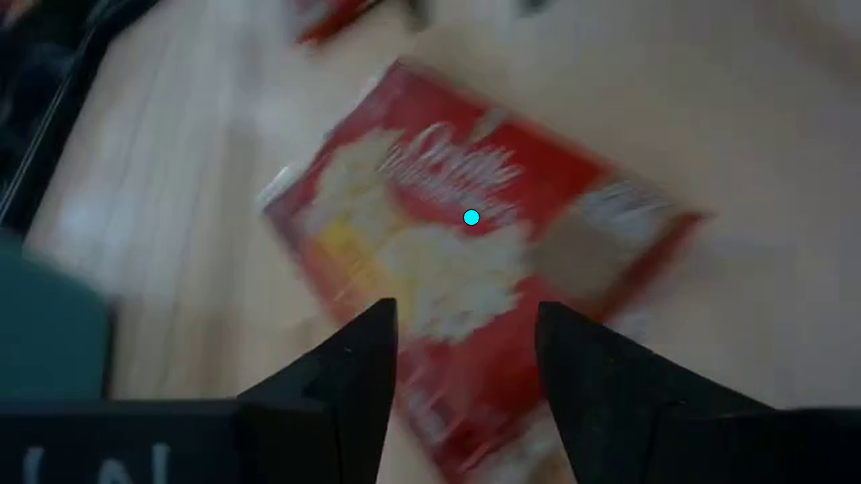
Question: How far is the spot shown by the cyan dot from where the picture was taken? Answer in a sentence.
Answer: Measured from the camera, the spot shown by the cyan dot is 14.5 centimeters away.

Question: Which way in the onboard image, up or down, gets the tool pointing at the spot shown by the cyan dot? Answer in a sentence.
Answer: In this camera frame, the fingers aim at the spot shown by the cyan dot once they move up.

